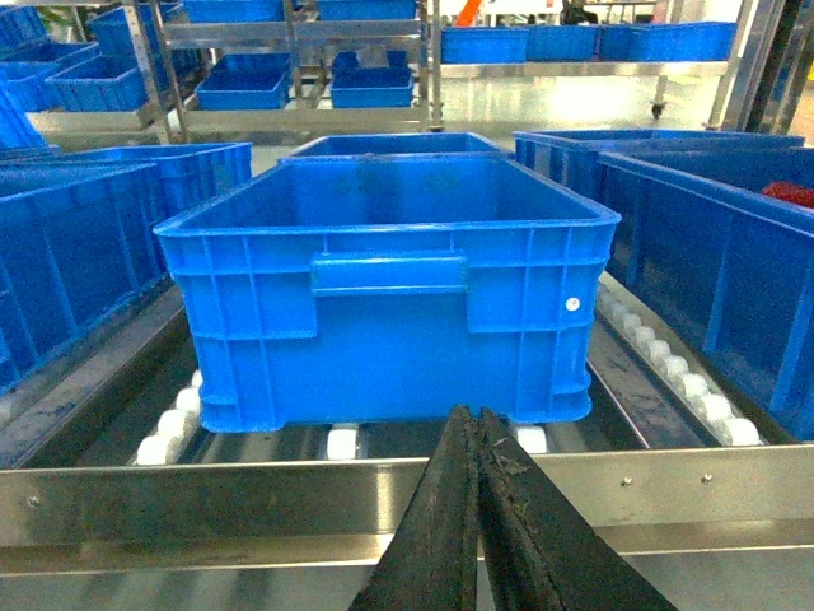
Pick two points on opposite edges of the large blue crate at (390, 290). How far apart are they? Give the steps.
True size ≈ 28.9 cm
Opposite edges: (184, 297), (596, 284)
Size in pixels = √((596 - 184)² + (297 - 284)²) = 412 px
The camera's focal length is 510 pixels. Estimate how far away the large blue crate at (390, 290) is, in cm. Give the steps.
Depth = focal length × true size / size in pixels = 510 × 28.9 / 412 = 35.8 cm
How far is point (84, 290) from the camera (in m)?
0.568
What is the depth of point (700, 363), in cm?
54.5
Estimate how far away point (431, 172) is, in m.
0.720
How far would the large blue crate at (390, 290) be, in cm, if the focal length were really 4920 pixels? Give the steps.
Depth = focal length × true size / size in pixels = 4920 × 28.9 / 412 = 345.1 cm
